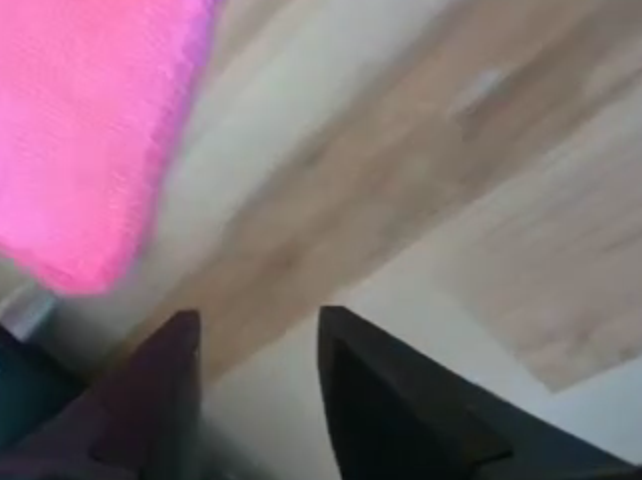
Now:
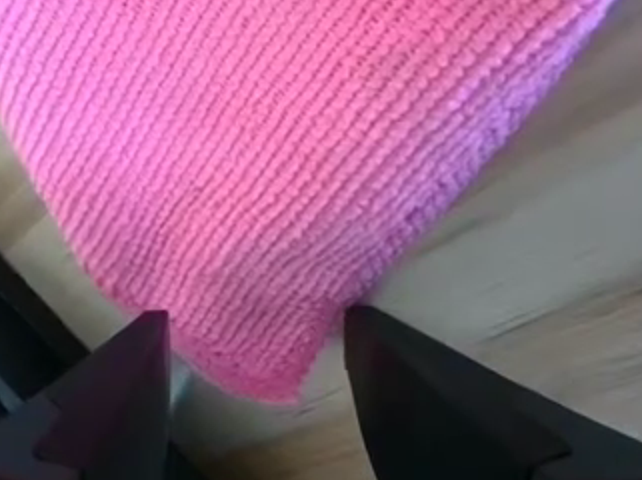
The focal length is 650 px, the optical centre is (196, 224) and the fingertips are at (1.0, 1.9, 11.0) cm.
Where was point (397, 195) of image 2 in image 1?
[139, 121]
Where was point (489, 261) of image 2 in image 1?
[217, 157]
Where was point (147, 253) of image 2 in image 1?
out of view
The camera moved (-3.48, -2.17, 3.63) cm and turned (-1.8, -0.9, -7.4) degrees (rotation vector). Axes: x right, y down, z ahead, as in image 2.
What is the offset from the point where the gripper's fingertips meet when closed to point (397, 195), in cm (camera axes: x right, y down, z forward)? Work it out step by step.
In image 1: (139, 121)
Lens distortion: small
Corrected for the turn = (139, 121) rotated by (1.8, 0.9, 7.4) degrees = (164, 94)
Disparity in x = 164 − 397 = -233 px
Pixels from centre = 164 − 196 = -32 px
Depth = (focal length × move right − pixels from centre × move ahead) ÷ disparity = (650 × (-3.48) − (-32) × 3.63) ÷ (-233) = (-2262 − (-116.16)) ÷ (-233) = -2145.84 ÷ (-233) = 9.2 cm
Right of the camera = (x − centre x) × depth ÷ focal length = (397 − 196) × 9.2 ÷ 650 = 2.8 cm
Down from the camera = (y − centre y) × depth ÷ focal length = (195 − 224) × 9.2 ÷ 650 = -0.4 cm
Offset = (right, down, depth) − fingertips = (2.8, -0.4, 9.2) − (1.0, 1.9, 11.0) = (1.8, -2.3, -1.8) cm
Is that point where the fingertips would close? no
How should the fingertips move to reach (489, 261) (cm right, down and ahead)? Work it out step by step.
In image 1: (217, 157)
Lens distortion: small
Corrected for the turn = (217, 157) rotated by (1.8, 0.9, 7.4) degrees = (237, 140)
Disparity in x = 237 − 489 = -252 px
Pixels from centre = 237 − 196 = 41 px
Depth = (focal length × move right − pixels from centre × move ahead) ÷ disparity = (650 × (-3.48) − 41 × 3.63) ÷ (-252) = (-2262 − 148.83) ÷ (-252) = -2410.83 ÷ (-252) = 9.6 cm
Right of the camera = (x − centre x) × depth ÷ focal length = (489 − 196) × 9.6 ÷ 650 = 4.3 cm
Down from the camera = (y − centre y) × depth ÷ focal length = (261 − 224) × 9.6 ÷ 650 = 0.5 cm
Offset = (right, down, depth) − fingertips = (4.3, 0.5, 9.6) − (1.0, 1.9, 11.0) = (3.3, -1.4, -1.4) cm
Is that point where the fingertips would close? maybe
